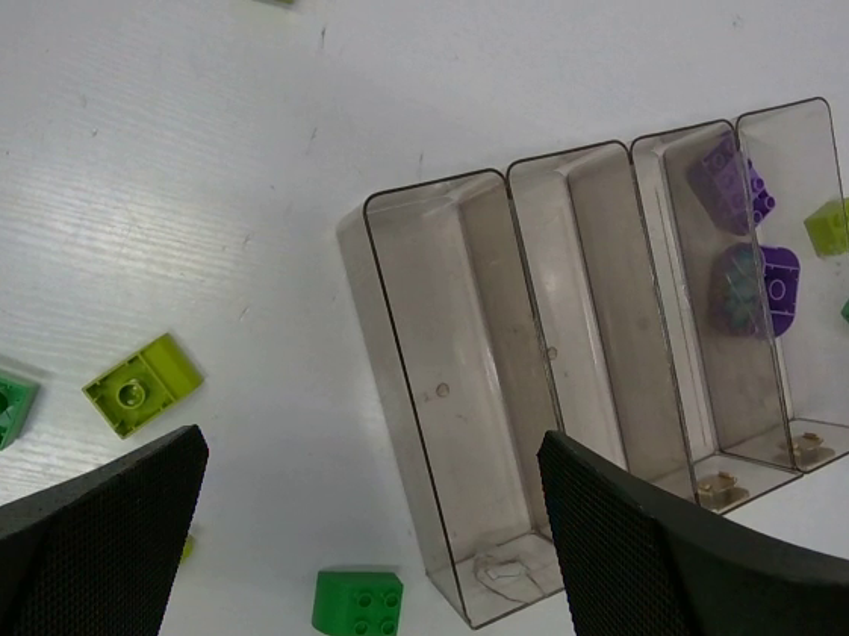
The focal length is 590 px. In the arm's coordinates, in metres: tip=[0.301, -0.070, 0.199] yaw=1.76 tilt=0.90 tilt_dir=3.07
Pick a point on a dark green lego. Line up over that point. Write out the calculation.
Dark green lego: at (360, 603)
Where the gripper would land: (278, 391)
Offset right in the image ≈ 0.045 m
Offset up in the image ≈ -0.118 m
Image right, in the arm's axes = (cos(yaw), sin(yaw)) = (cos(1.76), sin(1.76)) = (-0.188, 0.982)
Image up, in the arm's axes = (-sin(yaw), cos(yaw)) = (-0.982, -0.188)
Move = offset right × image right + offset up × image up = 0.045 × (-0.188, 0.982) + (-0.118) × (-0.982, -0.188) = (0.107, 0.066) m
Goal = tip + move = (0.301, -0.070) + (0.107, 0.066) = (0.408, -0.004) m
Length of the move = √(0.107² + 0.066²) = 0.126 m
Lined up to begin with (within 0.02 m)? 0.126 ≥ 0.02, so no
